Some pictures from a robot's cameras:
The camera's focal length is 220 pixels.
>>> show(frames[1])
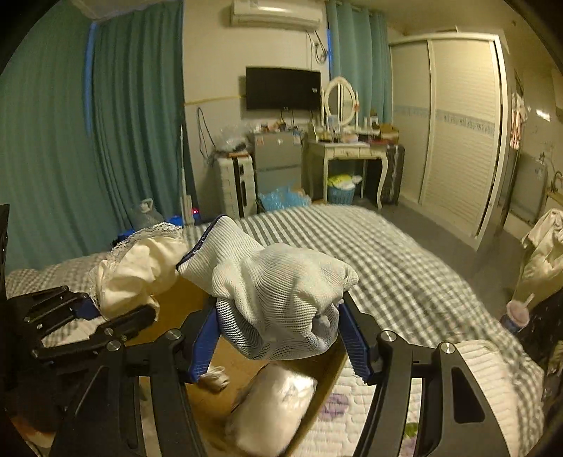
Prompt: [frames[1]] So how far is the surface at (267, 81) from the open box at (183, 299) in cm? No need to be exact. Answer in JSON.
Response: {"result_cm": 197}

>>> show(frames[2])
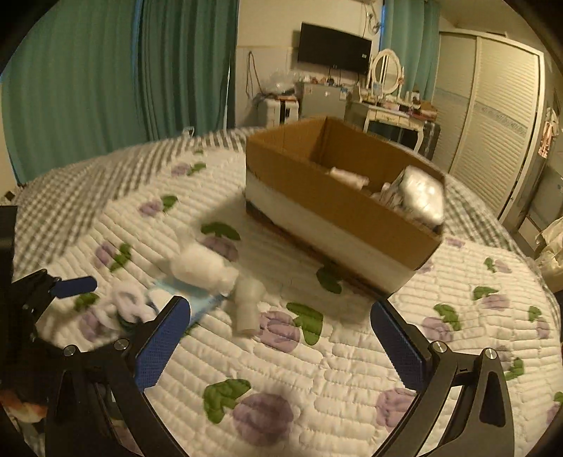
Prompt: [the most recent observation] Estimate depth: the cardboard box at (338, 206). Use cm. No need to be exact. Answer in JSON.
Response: {"result_cm": 19}

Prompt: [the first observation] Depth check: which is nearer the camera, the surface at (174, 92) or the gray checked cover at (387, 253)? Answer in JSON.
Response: {"result": "gray checked cover at (387, 253)"}

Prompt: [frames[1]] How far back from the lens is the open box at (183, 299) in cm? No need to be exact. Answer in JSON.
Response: {"result_cm": 25}

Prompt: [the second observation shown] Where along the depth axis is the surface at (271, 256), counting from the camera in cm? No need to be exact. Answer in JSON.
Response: {"result_cm": 25}

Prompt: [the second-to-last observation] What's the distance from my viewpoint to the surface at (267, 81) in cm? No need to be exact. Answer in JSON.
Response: {"result_cm": 158}

